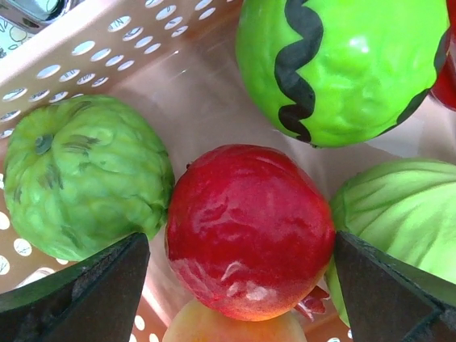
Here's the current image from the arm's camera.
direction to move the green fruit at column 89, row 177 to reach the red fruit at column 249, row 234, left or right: right
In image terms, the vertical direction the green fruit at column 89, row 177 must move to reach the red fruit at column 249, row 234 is down.
